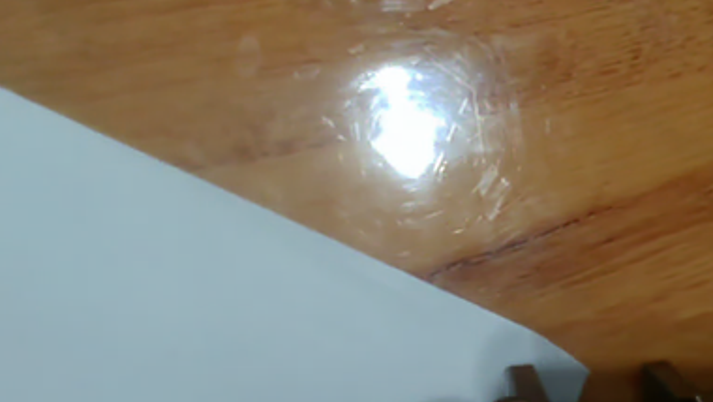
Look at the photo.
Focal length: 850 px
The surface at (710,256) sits 0.231 m from the camera.
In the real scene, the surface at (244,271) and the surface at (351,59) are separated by 0.068 m, point to point.
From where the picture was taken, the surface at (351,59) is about 0.246 m away.
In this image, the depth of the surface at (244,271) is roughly 0.246 m.
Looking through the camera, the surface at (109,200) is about 0.252 m away.
